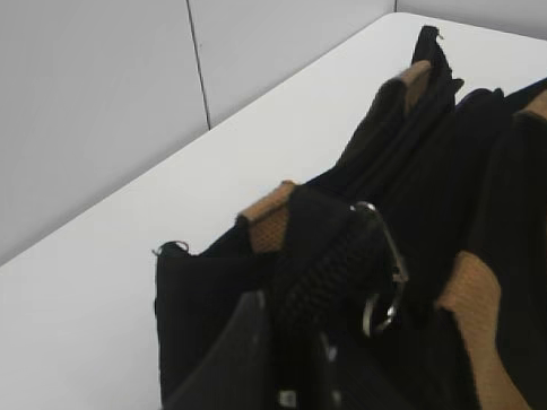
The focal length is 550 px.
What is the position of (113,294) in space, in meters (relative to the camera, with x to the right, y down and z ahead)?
(-0.120, 0.067, 0.420)

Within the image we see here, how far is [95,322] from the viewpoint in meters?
0.402

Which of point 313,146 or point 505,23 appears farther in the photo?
point 505,23

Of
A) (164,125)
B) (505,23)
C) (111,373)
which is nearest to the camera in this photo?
(111,373)

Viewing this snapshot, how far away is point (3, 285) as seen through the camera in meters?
0.444

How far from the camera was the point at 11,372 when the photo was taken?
382mm

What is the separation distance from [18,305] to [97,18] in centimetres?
23.4

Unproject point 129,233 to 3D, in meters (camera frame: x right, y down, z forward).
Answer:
(-0.121, 0.024, 0.469)

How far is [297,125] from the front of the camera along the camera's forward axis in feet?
1.938

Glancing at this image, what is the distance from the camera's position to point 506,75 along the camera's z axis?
0.675 meters

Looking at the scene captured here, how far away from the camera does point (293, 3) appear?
2.126ft

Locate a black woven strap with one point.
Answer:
(330,260)

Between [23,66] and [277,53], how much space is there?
0.322m

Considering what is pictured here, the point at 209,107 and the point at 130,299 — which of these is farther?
the point at 209,107

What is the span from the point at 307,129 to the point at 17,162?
28.3 centimetres

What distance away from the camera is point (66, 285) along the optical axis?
43.2 centimetres

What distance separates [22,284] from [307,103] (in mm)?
342

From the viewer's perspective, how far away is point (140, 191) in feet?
1.685
